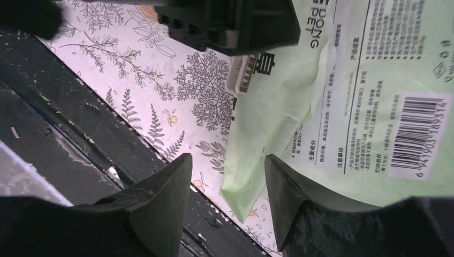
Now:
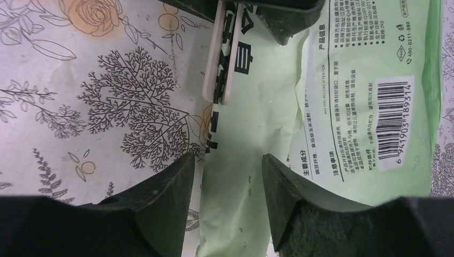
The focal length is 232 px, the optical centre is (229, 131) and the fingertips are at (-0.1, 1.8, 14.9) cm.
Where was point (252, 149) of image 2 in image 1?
[265, 129]
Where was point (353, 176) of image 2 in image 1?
[355, 173]
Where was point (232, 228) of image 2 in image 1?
[244, 178]
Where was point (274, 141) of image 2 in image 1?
[283, 126]
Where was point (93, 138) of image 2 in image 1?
[178, 103]
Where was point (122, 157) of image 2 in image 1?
[191, 117]
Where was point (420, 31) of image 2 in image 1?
out of view
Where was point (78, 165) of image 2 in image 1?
[169, 117]
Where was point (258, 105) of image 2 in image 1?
[278, 97]
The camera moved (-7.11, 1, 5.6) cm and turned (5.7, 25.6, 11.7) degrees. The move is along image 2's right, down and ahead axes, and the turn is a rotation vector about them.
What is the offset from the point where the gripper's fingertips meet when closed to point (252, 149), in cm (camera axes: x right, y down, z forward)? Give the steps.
Same point in image 1: (265, 129)
Lens distortion: small
Without the rotation = (265, 129) rotated by (-5.7, -25.6, -11.7) degrees = (161, 156)
Parallax in x = 161 − 252 = -91 px
Pixels from centre = 161 − 229 = -68 px
Depth = (focal length × move right − pixels from centre × move ahead) ÷ parallax = (232 × (-7.11) − (-68) × 5.6) ÷ (-91) = (-1649.52 − (-380.8)) ÷ (-91) = -1268.72 ÷ (-91) = 13.9 cm
Right of the camera = (x − centre x) × depth ÷ focal length = (252 − 229) × 13.9 ÷ 232 = 1.4 cm
Down from the camera = (y − centre y) × depth ÷ focal length = (149 − 131) × 13.9 ÷ 232 = 1.1 cm
Offset = (right, down, depth) − fingertips = (1.4, 1.1, 13.9) − (-0.1, 1.8, 14.9) = (1.5, -0.7, -1.0) cm
Between the fingers? maybe
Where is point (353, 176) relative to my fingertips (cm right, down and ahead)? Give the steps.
Same point in image 1: (355, 173)
Lens distortion: small
Without the rotation = (355, 173) rotated by (-5.7, -25.6, -11.7) degrees = (250, 177)
Parallax in x = 250 − 353 = -103 px
Pixels from centre = 250 − 229 = 21 px
Depth = (focal length × move right − pixels from centre × move ahead) ÷ parallax = (232 × (-7.11) − 21 × 5.6) ÷ (-103) = (-1649.52 − 117.6) ÷ (-103) = -1767.12 ÷ (-103) = 17.2 cm
Right of the camera = (x − centre x) × depth ÷ focal length = (353 − 229) × 17.2 ÷ 232 = 9.2 cm
Down from the camera = (y − centre y) × depth ÷ focal length = (176 − 131) × 17.2 ÷ 232 = 3.3 cm
Offset = (right, down, depth) − fingertips = (9.2, 3.3, 17.2) − (-0.1, 1.8, 14.9) = (9.3, 1.5, 2.3) cm
Between the fingers? no
